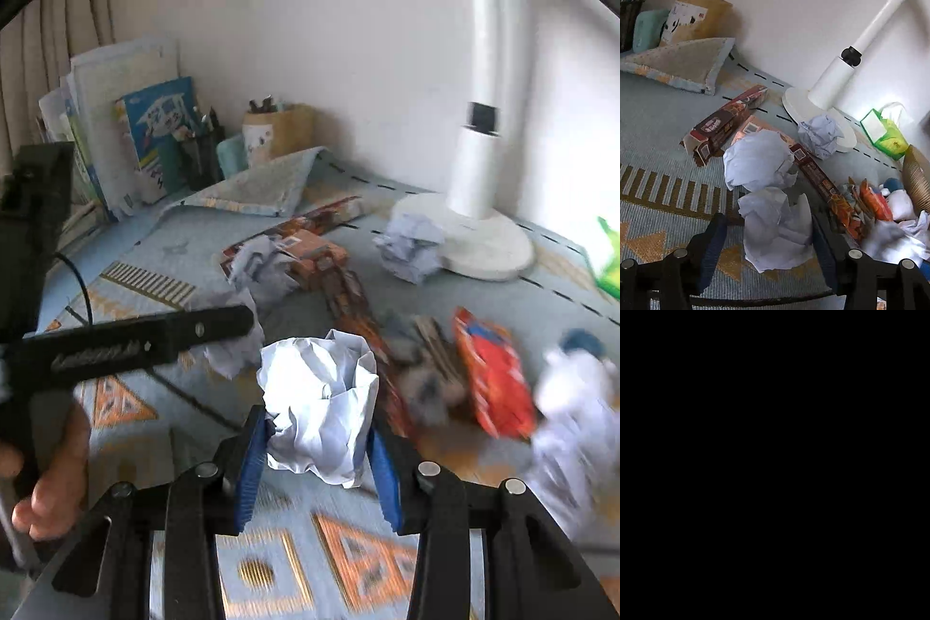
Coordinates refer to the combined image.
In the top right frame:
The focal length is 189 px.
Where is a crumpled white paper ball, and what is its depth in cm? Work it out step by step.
Position in the image: (778, 234)
Endpoints: (744, 233), (812, 223)
Size in the image = sqrt((812 - 744)**2 + (233 - 223)**2) = 69 px
Physical size ~ 3.9 cm
Distance from the camera = focal length * physical size / size in the image = 189 * 3.9 / 69 = 10.7 cm
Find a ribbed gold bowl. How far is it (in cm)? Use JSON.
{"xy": [922, 191], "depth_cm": 26.5}
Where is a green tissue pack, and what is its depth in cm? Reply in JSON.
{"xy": [888, 136], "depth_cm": 36.9}
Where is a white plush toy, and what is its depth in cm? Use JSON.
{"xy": [900, 206], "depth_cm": 22.0}
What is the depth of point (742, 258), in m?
0.117
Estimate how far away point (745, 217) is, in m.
0.104
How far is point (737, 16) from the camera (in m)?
0.248
